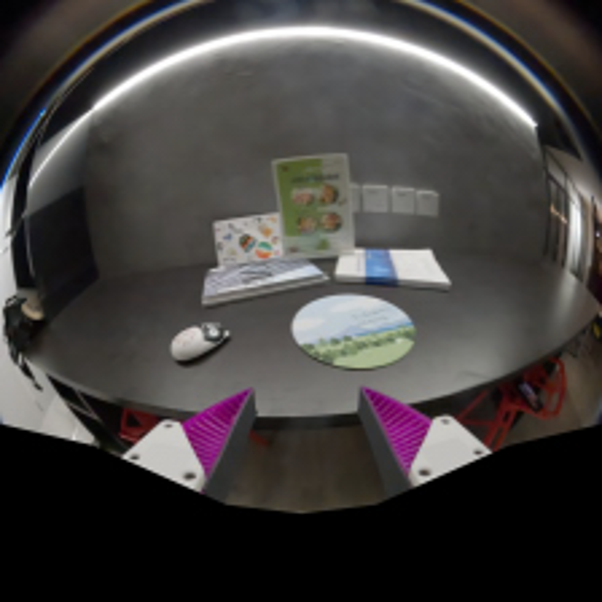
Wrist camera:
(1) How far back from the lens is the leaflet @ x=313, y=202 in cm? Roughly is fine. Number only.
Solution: 64
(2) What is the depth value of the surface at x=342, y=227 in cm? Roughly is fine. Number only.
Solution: 67
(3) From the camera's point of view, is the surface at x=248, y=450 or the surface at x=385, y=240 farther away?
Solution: surface at x=248, y=450
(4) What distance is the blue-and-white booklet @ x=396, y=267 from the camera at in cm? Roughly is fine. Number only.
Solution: 59
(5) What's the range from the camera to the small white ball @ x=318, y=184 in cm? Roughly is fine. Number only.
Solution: Not in view.
